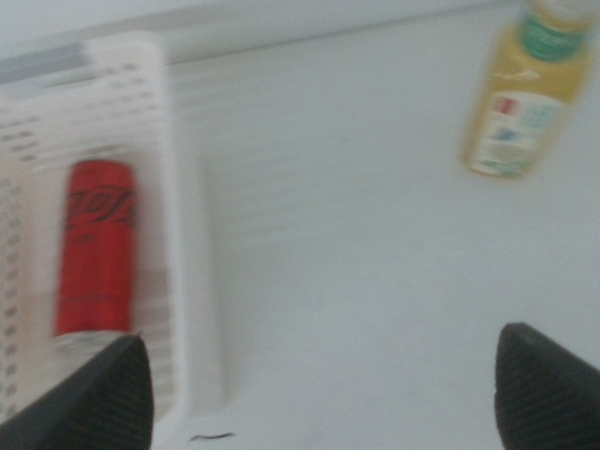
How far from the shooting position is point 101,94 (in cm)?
42.9

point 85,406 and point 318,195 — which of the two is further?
point 318,195

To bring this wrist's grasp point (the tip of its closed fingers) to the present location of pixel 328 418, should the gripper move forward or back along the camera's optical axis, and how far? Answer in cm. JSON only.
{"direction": "forward", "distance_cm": 29.7}

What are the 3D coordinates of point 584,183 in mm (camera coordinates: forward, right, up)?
(462, 232, 34)

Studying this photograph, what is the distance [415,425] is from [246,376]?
129mm

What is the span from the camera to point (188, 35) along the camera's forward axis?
530 mm

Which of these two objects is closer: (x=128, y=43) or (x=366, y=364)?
(x=128, y=43)

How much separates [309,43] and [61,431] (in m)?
0.517

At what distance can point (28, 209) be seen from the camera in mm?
486

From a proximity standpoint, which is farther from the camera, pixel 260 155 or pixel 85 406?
pixel 260 155

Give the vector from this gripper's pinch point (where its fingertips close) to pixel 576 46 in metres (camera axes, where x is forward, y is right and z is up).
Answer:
(0.198, 0.150, 0.131)

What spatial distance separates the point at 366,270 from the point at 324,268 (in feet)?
0.113

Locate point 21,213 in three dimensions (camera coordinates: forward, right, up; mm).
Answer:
(477, -232, 10)

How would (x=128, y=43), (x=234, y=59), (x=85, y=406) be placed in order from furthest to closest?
(x=234, y=59) > (x=128, y=43) > (x=85, y=406)

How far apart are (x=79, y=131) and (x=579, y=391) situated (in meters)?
0.449

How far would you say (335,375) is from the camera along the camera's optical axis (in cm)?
42.7

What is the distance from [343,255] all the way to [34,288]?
0.253 metres

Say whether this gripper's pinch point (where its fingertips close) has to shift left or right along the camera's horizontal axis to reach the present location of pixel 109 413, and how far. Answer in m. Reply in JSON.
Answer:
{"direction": "left", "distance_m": 0.037}

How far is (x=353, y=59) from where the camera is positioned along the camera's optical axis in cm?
54.0

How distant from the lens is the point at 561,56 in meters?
0.323

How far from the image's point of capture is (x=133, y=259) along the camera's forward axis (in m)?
0.445

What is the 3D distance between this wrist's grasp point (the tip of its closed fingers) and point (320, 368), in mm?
321

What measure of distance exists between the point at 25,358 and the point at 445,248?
341 millimetres

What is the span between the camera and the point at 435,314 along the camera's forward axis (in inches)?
17.14

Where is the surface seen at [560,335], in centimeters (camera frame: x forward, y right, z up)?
(41.8, 19.2, -8.2)

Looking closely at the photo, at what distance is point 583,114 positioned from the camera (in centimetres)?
48.8

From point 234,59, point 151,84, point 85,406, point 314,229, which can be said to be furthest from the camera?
point 234,59
